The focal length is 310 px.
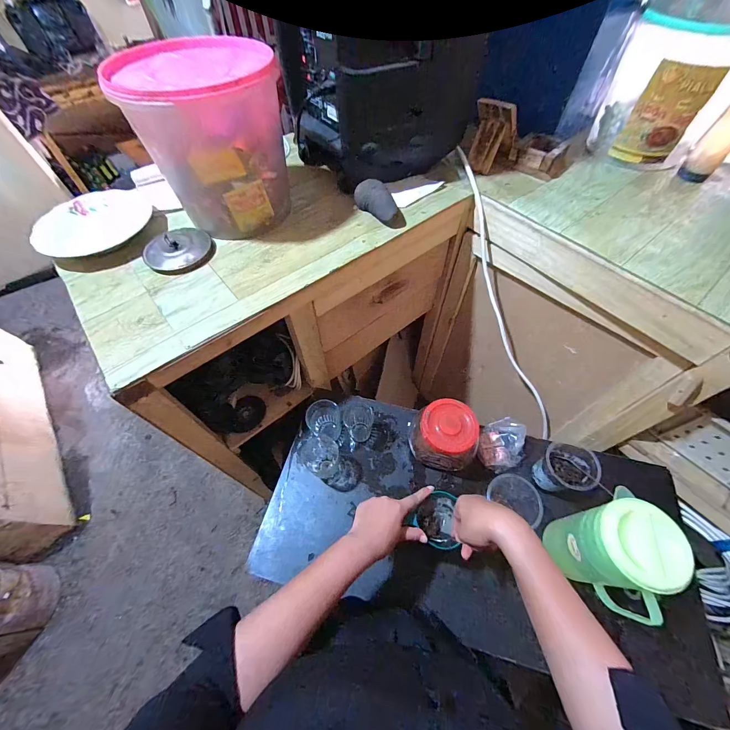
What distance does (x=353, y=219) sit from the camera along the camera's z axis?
0.66m

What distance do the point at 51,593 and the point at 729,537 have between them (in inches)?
82.33

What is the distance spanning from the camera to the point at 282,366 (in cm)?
72.7

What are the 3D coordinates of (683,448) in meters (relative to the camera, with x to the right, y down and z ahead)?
(0.708, 0.185, 0.693)

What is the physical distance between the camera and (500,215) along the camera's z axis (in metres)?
0.68

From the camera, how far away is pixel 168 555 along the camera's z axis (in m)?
1.25

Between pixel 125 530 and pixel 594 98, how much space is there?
2130 millimetres

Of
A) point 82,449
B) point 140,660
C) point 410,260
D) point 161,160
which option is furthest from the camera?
point 82,449

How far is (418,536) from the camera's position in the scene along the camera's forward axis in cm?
49.0

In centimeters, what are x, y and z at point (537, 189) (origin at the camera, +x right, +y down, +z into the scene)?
(38.1, -38.8, 69.0)

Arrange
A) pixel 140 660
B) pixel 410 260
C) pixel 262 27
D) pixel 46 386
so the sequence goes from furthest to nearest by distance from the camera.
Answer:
pixel 46 386
pixel 140 660
pixel 262 27
pixel 410 260

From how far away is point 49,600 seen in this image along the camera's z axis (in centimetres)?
117.1

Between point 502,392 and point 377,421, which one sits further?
point 502,392

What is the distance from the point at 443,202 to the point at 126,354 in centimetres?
66.4

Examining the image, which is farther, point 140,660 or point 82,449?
point 82,449

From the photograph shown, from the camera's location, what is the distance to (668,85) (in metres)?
0.61

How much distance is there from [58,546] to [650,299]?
2073 millimetres

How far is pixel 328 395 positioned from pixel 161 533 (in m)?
1.01

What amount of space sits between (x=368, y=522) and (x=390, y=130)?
0.71 m

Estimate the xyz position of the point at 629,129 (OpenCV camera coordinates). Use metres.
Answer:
(0.588, -0.523, 0.693)

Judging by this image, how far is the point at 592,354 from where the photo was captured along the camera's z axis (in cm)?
72.0

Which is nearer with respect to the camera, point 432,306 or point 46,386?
point 432,306

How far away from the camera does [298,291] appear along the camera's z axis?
0.55m
